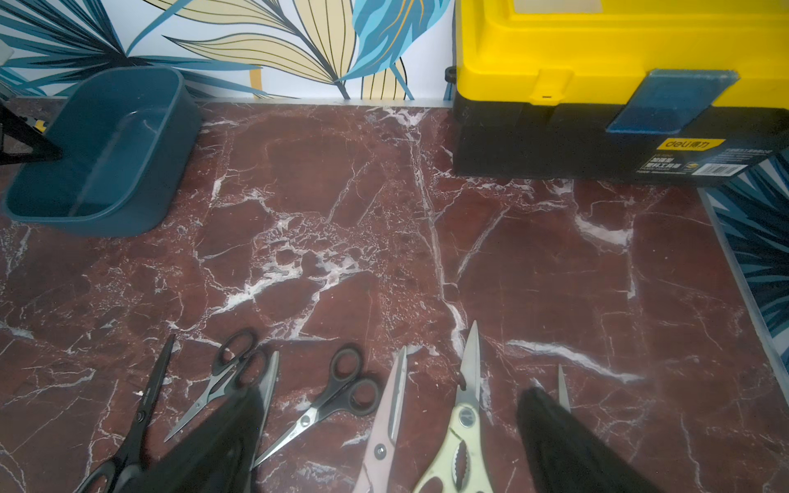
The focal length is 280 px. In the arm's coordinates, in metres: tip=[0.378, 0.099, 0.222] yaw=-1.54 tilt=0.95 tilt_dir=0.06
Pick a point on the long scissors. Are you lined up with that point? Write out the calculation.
Long scissors: pixel (338, 399)
Where the gripper would land if lowered vertically: (397, 401)
Gap right in the image ≈ -0.059 m
Gap up in the image ≈ 0.002 m
Image right, in the arm's axes = (cos(yaw), sin(yaw)) = (cos(-1.54), sin(-1.54)) = (0.031, -1.000)
Image up, in the arm's axes = (-sin(yaw), cos(yaw)) = (1.000, 0.031)
Move = gap right × image right + gap up × image up = -0.059 × (0.031, -1.000) + 0.002 × (1.000, 0.031) = (0.000, 0.059) m
New position = tip + move = (0.378, 0.099) + (0.000, 0.059) = (0.378, 0.158) m
Length of the move = √(0.000² + 0.059²) = 0.059 m
Lined up (within 0.02 m)? 0.059 ≥ 0.02, so no
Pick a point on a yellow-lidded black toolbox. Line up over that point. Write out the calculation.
Yellow-lidded black toolbox: pixel (614, 89)
Where the gripper would land if lowered vertically: (397, 401)
Gap right in the image ≈ 0.188 m
Gap up in the image ≈ 0.218 m
Image right, in the arm's axes = (cos(yaw), sin(yaw)) = (cos(-1.54), sin(-1.54)) = (0.031, -1.000)
Image up, in the arm's axes = (-sin(yaw), cos(yaw)) = (1.000, 0.031)
Move = gap right × image right + gap up × image up = 0.188 × (0.031, -1.000) + 0.218 × (1.000, 0.031) = (0.224, -0.181) m
New position = tip + move = (0.378, 0.099) + (0.224, -0.181) = (0.602, -0.082) m
Length of the move = √(0.224² + (-0.181)²) = 0.288 m
Lined up before the move (within 0.02 m)? 0.288 ≥ 0.02, so no
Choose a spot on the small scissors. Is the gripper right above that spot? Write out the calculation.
Small scissors: pixel (218, 389)
Where the gripper would land if lowered vertically: (397, 401)
Gap right in the image ≈ -0.188 m
Gap up in the image ≈ 0.009 m
Image right, in the arm's axes = (cos(yaw), sin(yaw)) = (cos(-1.54), sin(-1.54)) = (0.031, -1.000)
Image up, in the arm's axes = (-sin(yaw), cos(yaw)) = (1.000, 0.031)
Move = gap right × image right + gap up × image up = -0.188 × (0.031, -1.000) + 0.009 × (1.000, 0.031) = (0.003, 0.188) m
New position = tip + move = (0.378, 0.099) + (0.003, 0.188) = (0.381, 0.287) m
Length of the move = √(0.003² + 0.188²) = 0.188 m
Lined up (within 0.02 m)? 0.188 ≥ 0.02, so no
